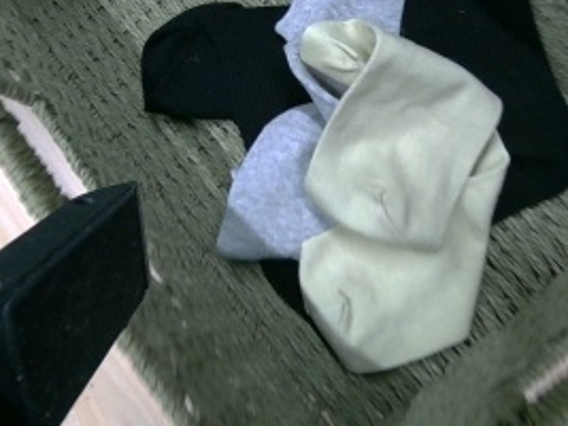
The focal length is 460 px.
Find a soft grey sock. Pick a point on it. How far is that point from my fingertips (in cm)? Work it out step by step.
Where the fingertips would meet: at (365, 197), depth ≈ 11.2 cm
Soft grey sock: at (271, 218), depth ≈ 23.8 cm
Forward = object depth − fingertip depth = 23.8 − 11.2 = 12.6 cm
Right of the fingertips ≈ -3.8 cm
Down from the fingertips ≈ 1.8 cm
Total distance = √(forward² + right² + down²) = √(12.6² + (-3.8)² + 1.8²) = 13.3 cm
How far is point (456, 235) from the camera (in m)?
0.233
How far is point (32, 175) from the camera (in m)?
0.169
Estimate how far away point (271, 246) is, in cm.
23.9
